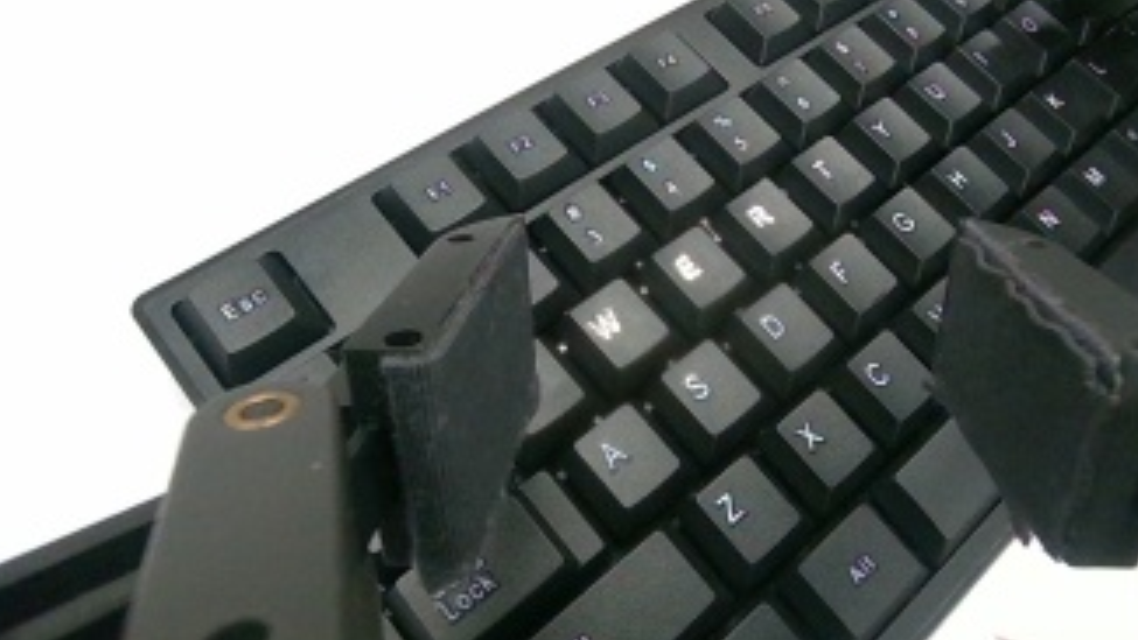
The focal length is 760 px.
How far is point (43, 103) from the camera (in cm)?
15.6
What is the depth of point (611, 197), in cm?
14.3
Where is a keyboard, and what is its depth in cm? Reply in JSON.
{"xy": [754, 529], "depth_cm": 12.2}
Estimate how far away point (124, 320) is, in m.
0.140
